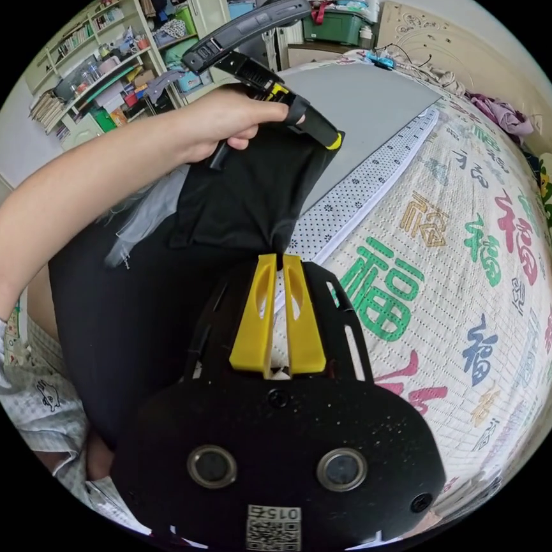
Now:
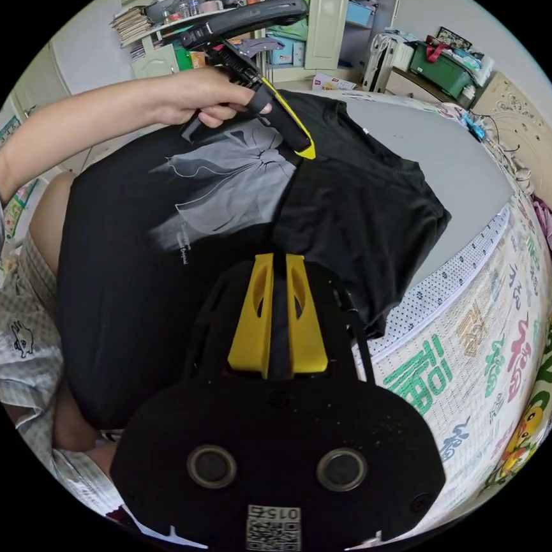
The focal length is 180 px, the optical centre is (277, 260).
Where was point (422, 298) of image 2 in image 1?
[332, 209]
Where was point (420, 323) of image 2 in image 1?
[339, 231]
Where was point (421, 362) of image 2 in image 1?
[366, 270]
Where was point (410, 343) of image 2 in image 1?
[338, 254]
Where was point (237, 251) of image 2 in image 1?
[155, 242]
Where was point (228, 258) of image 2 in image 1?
[150, 251]
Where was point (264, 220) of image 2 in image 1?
[169, 213]
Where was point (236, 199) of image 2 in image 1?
[150, 209]
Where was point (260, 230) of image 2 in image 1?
[167, 221]
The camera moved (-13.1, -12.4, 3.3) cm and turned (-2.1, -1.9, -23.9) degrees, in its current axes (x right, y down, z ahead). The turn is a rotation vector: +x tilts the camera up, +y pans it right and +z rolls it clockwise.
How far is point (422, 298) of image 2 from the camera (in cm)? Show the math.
Match in image 1: (332, 209)
Lens distortion: too large to triangulate
Estimated depth ≈ 26.8 cm
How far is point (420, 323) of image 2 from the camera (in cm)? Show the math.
Match in image 1: (339, 231)
Lens distortion: too large to triangulate
Estimated depth ≈ 25.3 cm
